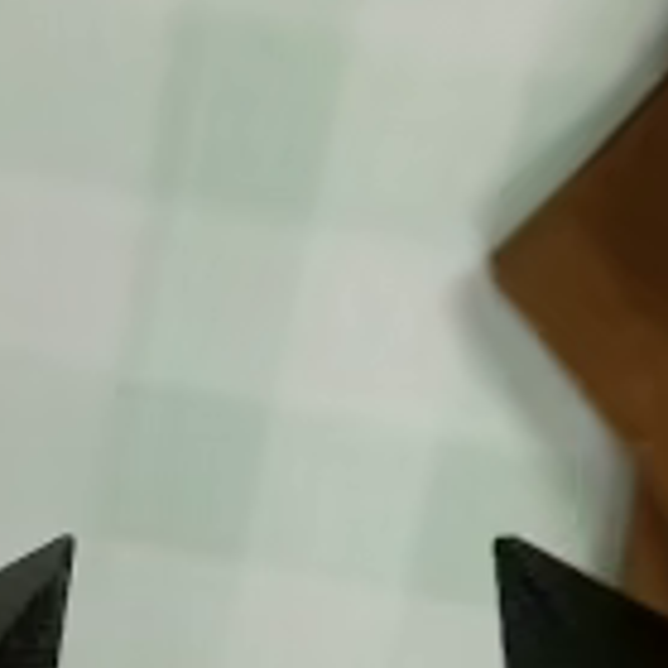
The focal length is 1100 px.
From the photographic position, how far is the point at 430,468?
0.283 meters

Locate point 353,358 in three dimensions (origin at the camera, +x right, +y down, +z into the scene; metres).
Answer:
(0.005, 0.006, 0.277)

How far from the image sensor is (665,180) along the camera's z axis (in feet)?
0.855

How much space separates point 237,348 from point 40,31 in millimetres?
90

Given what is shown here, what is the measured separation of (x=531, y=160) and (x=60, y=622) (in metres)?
0.153

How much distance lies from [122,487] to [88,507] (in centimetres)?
1.1

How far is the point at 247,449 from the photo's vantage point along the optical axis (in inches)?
11.07

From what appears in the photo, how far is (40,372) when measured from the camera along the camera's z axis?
0.278 m

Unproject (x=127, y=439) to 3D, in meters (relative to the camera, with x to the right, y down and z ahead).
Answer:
(-0.053, 0.027, 0.281)

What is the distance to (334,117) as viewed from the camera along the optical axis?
0.864ft

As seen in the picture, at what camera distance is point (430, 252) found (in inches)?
10.66

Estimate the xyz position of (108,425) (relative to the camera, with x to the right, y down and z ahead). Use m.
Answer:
(-0.058, 0.024, 0.280)

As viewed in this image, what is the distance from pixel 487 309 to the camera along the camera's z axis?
274mm

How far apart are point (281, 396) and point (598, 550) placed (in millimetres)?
91

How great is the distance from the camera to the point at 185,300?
0.900 ft

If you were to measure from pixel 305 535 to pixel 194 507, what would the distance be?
0.098 feet

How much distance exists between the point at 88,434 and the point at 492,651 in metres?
0.121

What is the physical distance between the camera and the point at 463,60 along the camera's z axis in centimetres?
26.0
